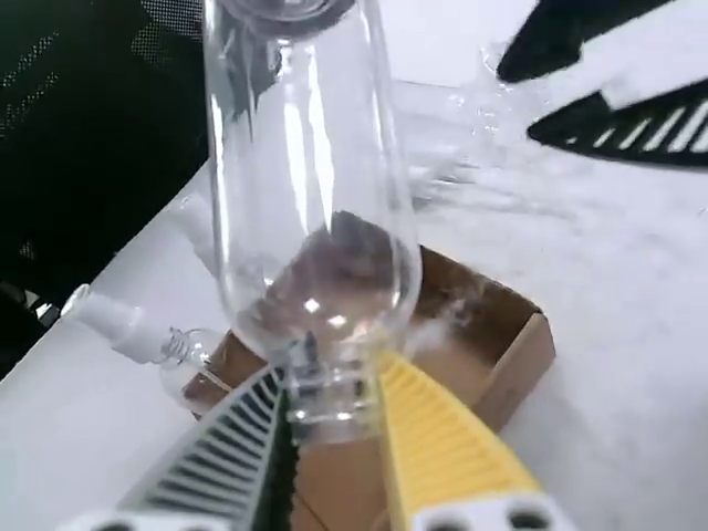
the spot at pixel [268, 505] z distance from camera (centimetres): 9.7
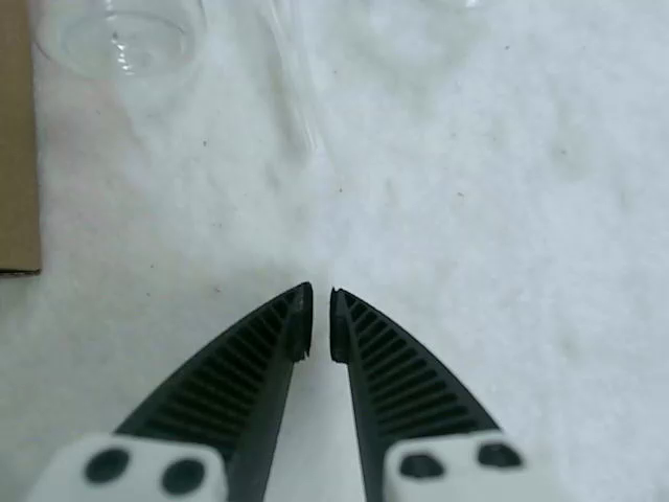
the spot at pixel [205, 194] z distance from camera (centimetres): 18.9
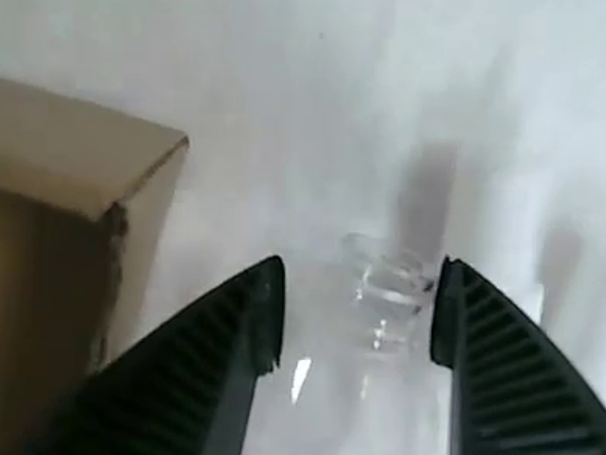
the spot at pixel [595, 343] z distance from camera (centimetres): 15.2
